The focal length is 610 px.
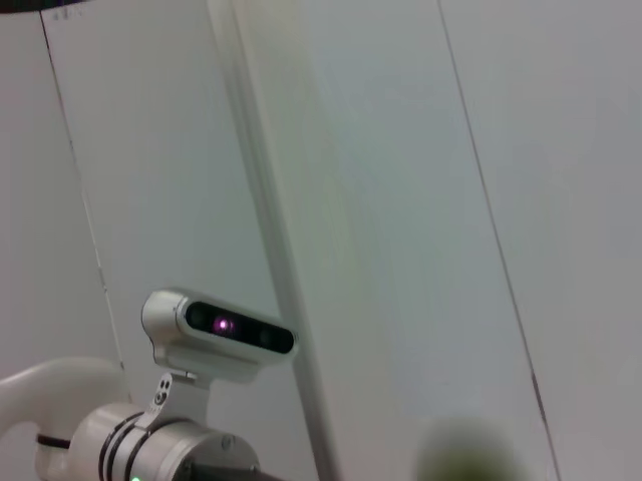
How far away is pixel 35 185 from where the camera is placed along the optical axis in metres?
1.282

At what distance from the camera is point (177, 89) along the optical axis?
4.330ft

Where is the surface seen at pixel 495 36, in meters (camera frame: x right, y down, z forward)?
(0.153, -0.190, 0.561)

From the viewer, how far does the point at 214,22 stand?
1.449 metres

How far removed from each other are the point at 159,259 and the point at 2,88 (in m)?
0.481

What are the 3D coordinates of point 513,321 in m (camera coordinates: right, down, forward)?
(0.190, 0.080, 0.624)

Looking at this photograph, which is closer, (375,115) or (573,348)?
(573,348)

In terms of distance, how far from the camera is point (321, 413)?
1.311m

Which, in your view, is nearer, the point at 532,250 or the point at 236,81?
the point at 532,250

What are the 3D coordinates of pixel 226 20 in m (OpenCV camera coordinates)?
(-0.230, -0.506, 1.387)

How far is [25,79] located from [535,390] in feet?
3.910

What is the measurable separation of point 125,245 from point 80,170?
7.24 inches

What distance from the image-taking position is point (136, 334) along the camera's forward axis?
50.97 inches

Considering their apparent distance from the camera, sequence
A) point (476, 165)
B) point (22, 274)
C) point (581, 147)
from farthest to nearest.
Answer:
point (22, 274)
point (476, 165)
point (581, 147)

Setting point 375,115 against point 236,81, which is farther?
point 236,81

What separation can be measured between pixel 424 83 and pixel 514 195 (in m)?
0.181

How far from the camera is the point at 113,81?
131.4 cm

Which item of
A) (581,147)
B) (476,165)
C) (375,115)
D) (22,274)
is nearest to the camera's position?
(581,147)

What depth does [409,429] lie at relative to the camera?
90.8 cm

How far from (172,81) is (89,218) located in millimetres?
343

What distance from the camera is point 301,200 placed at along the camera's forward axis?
1174 millimetres

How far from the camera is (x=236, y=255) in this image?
4.318ft

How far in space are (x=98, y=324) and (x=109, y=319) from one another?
0.024 metres
